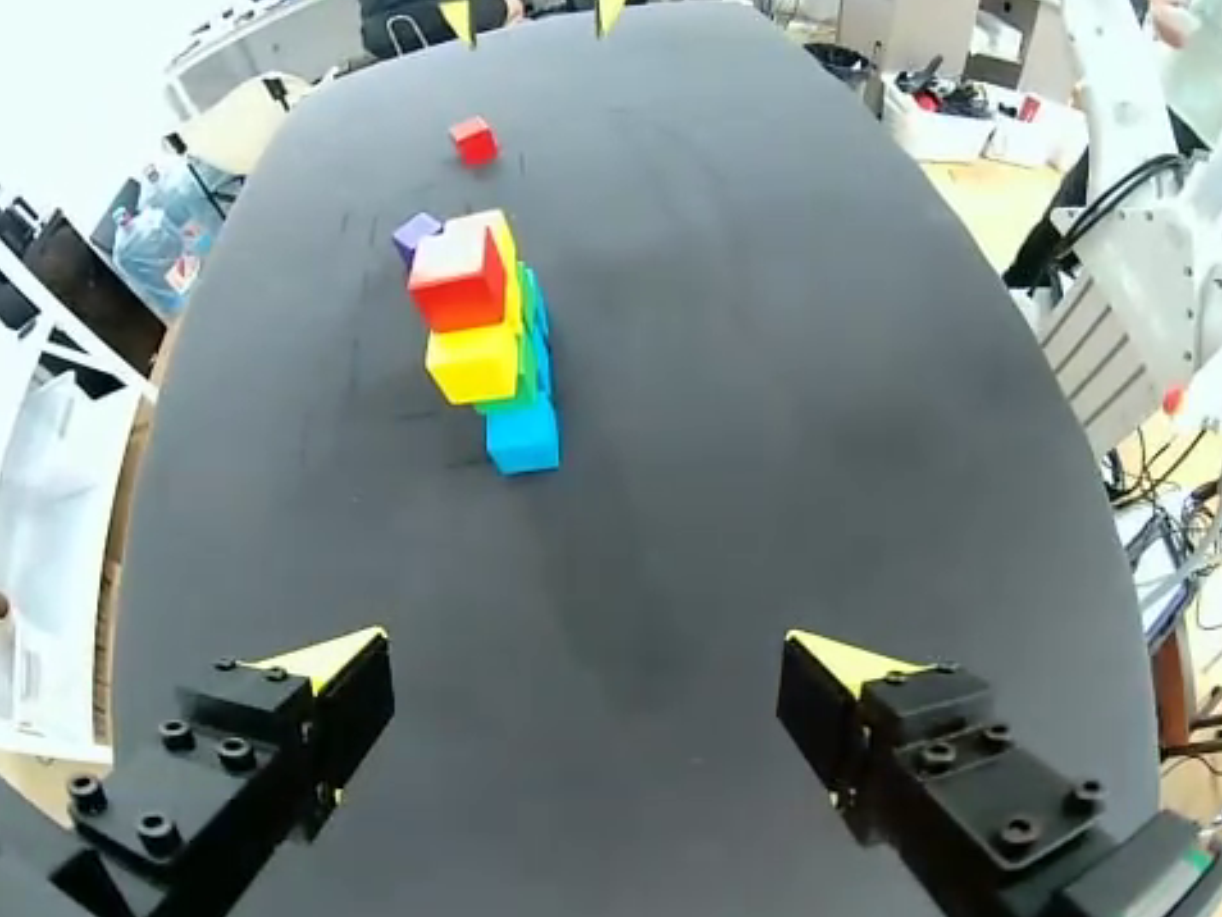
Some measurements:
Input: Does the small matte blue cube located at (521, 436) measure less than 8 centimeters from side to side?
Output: yep
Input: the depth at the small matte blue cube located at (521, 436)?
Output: 25.6 centimeters
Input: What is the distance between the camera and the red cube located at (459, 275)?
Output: 18.8 centimeters
